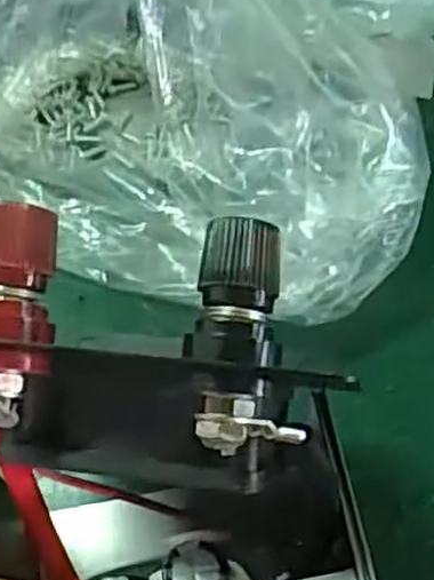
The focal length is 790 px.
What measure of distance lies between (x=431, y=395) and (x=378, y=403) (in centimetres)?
1.9

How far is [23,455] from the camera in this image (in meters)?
0.172

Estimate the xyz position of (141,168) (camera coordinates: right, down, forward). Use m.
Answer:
(-0.030, -0.047, 0.323)

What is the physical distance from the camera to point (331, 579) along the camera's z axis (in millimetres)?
187

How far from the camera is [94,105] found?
0.343 metres

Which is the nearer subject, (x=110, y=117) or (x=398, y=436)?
(x=398, y=436)

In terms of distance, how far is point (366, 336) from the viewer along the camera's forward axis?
286mm

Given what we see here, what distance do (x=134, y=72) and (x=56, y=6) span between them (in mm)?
41

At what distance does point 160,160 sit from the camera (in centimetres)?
32.4

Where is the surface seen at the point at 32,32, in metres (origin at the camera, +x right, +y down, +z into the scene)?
(-0.072, -0.099, 0.328)

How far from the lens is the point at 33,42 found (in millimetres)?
330

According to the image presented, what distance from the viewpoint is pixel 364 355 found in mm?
283

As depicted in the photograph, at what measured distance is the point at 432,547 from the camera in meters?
0.248

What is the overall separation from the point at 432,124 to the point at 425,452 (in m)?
0.149

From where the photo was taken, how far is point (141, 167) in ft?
1.060

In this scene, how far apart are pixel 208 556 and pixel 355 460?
77 mm

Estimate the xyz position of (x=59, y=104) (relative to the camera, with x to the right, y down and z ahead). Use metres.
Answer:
(-0.064, -0.075, 0.341)

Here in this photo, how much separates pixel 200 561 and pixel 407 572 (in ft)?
0.257
